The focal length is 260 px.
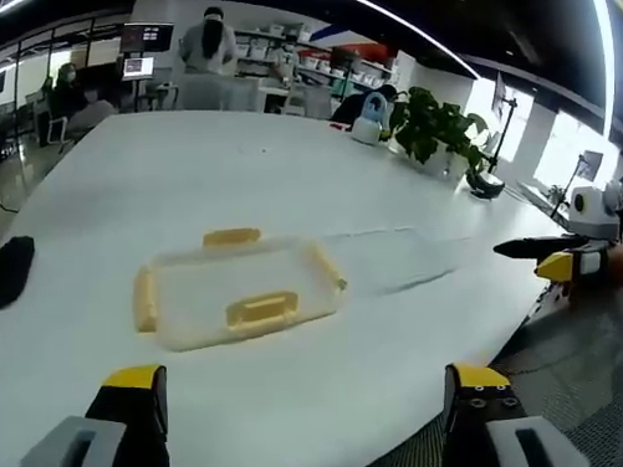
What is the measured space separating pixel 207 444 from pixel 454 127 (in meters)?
0.93

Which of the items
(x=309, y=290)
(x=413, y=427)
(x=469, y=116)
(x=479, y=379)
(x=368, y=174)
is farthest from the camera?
(x=469, y=116)

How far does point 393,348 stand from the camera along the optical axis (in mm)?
215

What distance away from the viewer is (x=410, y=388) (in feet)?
0.59

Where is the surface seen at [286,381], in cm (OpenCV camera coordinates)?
(-1.9, 10.7, 16.9)

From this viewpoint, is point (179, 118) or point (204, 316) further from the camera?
point (179, 118)

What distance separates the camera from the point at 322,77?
4.75 m

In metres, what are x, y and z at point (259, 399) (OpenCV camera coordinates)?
(-0.037, 0.113, 0.153)

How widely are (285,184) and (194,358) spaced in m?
0.35

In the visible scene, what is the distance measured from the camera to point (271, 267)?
271 mm

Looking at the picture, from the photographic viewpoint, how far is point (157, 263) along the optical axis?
0.23 meters

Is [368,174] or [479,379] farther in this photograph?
[368,174]

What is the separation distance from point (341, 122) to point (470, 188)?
715mm

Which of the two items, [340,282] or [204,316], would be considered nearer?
[204,316]

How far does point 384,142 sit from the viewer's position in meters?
1.06

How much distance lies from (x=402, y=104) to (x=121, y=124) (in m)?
0.96

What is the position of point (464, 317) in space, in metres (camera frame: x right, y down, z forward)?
(0.185, 0.100, 0.269)

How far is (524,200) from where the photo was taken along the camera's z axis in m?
1.25

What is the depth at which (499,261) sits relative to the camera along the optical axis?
42.1 centimetres

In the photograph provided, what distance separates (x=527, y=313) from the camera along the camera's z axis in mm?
299

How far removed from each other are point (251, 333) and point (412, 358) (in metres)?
0.14

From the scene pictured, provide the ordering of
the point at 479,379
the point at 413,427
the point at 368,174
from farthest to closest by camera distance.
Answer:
1. the point at 368,174
2. the point at 413,427
3. the point at 479,379

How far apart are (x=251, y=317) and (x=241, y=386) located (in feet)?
0.18
